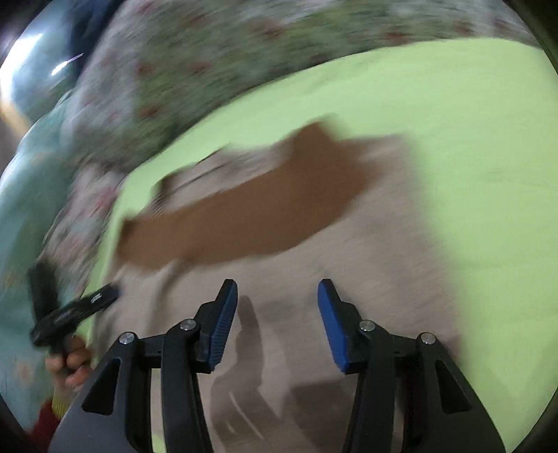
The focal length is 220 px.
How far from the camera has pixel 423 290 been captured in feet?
0.313

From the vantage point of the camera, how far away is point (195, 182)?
26.6 cm

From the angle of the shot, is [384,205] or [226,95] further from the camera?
[226,95]

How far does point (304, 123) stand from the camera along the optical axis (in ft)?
0.709

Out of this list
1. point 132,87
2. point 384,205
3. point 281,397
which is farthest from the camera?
point 132,87

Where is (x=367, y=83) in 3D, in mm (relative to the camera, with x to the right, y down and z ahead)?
(105, -172, 192)

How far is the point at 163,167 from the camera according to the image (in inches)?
14.45

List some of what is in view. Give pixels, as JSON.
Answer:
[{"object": "green sheet", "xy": [470, 139]}]

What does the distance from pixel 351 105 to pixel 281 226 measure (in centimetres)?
15.2

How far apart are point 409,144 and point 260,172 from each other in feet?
0.454

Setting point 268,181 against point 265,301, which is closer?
point 265,301

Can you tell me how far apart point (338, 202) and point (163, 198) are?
0.261 meters

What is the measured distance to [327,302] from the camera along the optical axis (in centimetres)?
9.8

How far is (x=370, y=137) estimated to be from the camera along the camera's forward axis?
0.535 feet

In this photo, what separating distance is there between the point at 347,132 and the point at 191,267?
19.6 cm

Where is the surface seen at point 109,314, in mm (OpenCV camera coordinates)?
(-252, 126, 235)

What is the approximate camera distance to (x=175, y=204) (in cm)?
27.8

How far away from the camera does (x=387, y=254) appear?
113mm
